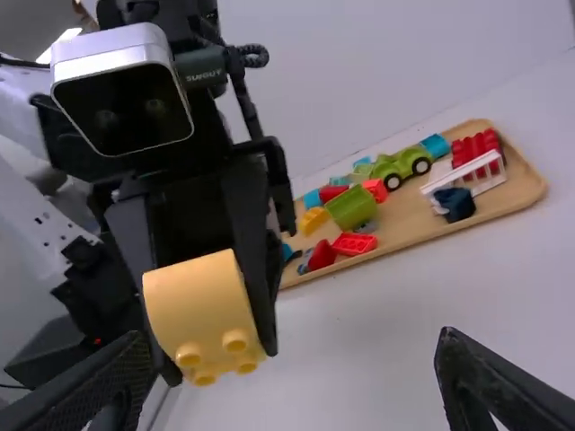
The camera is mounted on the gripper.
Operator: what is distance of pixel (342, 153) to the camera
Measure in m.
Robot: Estimated at 0.815m.
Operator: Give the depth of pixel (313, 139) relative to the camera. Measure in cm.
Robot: Depth: 81.2cm.
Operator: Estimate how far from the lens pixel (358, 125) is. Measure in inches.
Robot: It's about 30.3in away.
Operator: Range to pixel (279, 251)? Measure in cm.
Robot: Close to 18.8cm.
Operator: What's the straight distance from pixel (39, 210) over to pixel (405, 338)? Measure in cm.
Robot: I'd say 40.7cm.
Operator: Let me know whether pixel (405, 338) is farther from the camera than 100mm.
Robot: yes
